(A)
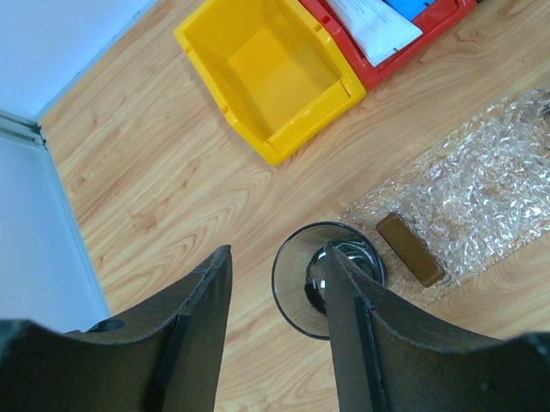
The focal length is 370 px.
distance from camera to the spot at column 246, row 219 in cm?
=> 42.2 centimeters
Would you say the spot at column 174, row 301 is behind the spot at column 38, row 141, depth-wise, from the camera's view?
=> no
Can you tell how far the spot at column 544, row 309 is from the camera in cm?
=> 29.8 centimeters
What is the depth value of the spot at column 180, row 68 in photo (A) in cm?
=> 49.7 centimeters
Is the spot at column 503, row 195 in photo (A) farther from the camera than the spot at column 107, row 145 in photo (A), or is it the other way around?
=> the spot at column 107, row 145 in photo (A)
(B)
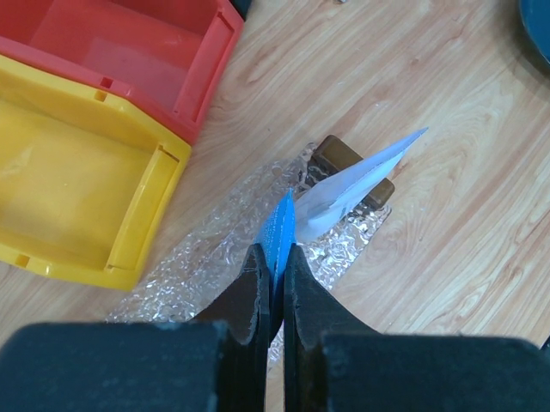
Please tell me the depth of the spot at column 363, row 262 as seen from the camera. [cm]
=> 32.2 centimeters
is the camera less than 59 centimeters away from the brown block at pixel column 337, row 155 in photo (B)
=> yes
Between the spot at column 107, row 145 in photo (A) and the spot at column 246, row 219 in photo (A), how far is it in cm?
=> 25.3 centimeters
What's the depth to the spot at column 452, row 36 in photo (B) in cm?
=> 37.5 centimeters
